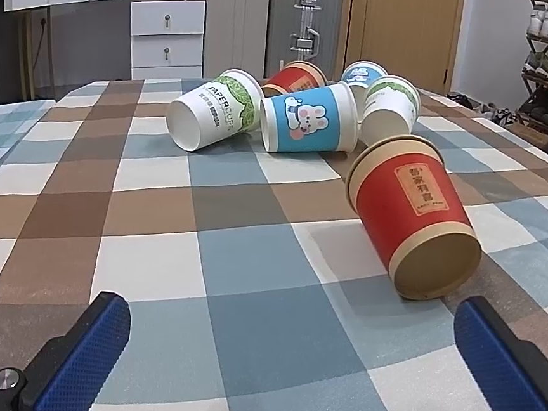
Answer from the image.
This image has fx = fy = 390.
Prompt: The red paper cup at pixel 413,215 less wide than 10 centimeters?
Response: Yes

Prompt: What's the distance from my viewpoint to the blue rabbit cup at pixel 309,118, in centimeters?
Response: 36.4

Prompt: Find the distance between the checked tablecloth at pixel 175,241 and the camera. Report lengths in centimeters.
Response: 25.0

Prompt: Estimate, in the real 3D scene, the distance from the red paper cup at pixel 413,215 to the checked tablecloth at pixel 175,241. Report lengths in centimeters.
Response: 15.2

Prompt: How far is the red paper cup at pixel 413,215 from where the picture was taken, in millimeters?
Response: 204

